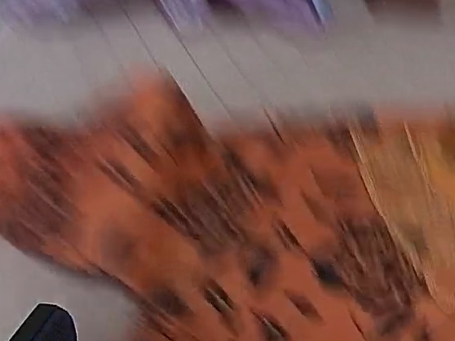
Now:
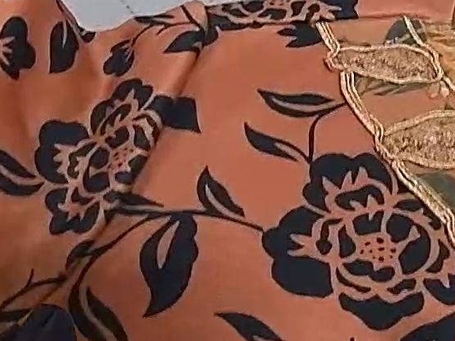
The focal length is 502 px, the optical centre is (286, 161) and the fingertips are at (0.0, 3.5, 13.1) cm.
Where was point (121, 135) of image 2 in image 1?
[231, 196]
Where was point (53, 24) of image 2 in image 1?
[190, 125]
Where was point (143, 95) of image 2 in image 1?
[244, 173]
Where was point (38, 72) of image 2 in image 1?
[183, 154]
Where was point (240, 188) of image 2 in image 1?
[299, 230]
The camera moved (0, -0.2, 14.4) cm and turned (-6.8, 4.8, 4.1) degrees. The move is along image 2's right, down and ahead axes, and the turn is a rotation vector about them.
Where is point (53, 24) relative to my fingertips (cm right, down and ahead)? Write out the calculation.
Match in image 1: (190, 125)
Lens distortion: too large to triangulate
Estimated depth ~ 20.3 cm
Right of the camera ~ -10.5 cm
Down from the camera ~ -6.2 cm
Offset = (right, down, depth) - fingertips = (-10.5, -6.2, 20.3) - (0.0, 3.5, 13.1) = (-10.5, -9.7, 7.2) cm
Between the fingers? no
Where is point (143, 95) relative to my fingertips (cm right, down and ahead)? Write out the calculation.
Match in image 1: (244, 173)
Lens distortion: too large to triangulate
Estimated depth ~ 20.2 cm
Right of the camera ~ -5.9 cm
Down from the camera ~ -2.8 cm
Offset = (right, down, depth) - fingertips = (-5.9, -2.8, 20.2) - (0.0, 3.5, 13.1) = (-5.9, -6.3, 7.1) cm
Between the fingers? no
